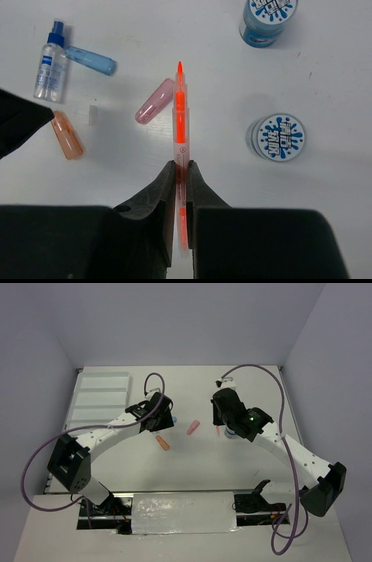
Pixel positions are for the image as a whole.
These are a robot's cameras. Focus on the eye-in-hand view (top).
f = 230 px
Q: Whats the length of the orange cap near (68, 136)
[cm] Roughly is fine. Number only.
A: 8
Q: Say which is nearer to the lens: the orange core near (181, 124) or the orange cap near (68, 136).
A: orange core
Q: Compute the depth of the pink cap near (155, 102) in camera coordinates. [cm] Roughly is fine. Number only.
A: 35
